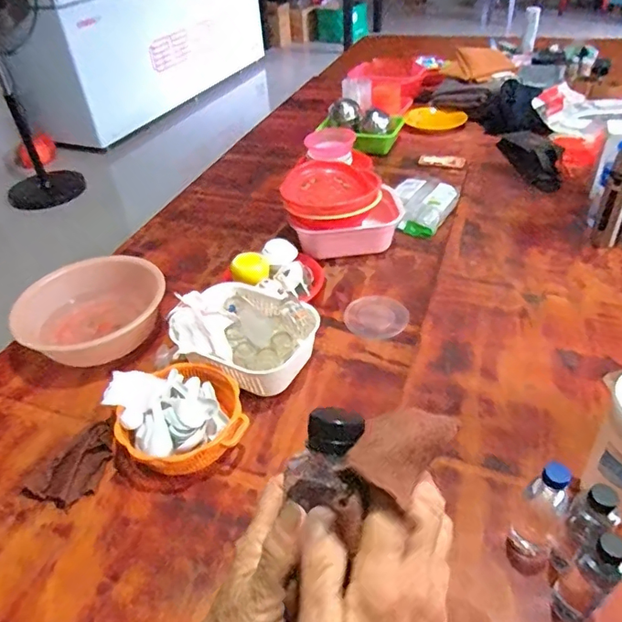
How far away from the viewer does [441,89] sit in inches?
83.61

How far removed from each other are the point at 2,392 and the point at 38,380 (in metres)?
0.076

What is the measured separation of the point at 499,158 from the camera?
185.0 cm

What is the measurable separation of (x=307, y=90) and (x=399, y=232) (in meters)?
1.423

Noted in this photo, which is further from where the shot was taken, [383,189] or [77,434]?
[383,189]

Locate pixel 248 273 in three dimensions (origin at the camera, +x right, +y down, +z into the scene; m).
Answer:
(-0.155, -0.092, 1.273)

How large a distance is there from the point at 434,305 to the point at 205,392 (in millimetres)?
564

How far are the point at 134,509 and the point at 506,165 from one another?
160.5cm

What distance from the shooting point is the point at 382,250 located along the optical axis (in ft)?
4.516

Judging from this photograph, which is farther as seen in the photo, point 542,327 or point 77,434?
point 542,327

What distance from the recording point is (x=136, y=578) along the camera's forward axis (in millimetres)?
773

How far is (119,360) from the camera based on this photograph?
112.7 cm

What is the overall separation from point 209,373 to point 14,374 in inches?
18.37

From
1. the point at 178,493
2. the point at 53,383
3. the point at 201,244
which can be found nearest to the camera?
the point at 178,493

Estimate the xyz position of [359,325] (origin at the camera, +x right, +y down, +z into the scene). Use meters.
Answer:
(0.109, 0.032, 1.171)

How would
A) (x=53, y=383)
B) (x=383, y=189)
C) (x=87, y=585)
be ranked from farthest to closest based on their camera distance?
1. (x=383, y=189)
2. (x=53, y=383)
3. (x=87, y=585)

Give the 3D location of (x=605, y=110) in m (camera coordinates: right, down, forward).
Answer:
(1.084, -0.738, 1.892)

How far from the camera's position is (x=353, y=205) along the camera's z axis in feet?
4.301

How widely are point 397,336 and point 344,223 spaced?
36.1 centimetres

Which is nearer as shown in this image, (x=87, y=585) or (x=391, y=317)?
(x=87, y=585)

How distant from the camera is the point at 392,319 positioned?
117.9cm

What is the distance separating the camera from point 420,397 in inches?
40.29

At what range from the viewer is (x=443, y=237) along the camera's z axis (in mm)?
1408
